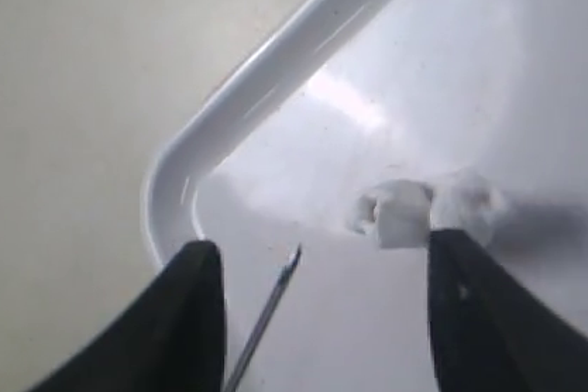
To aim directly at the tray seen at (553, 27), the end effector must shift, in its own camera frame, up.
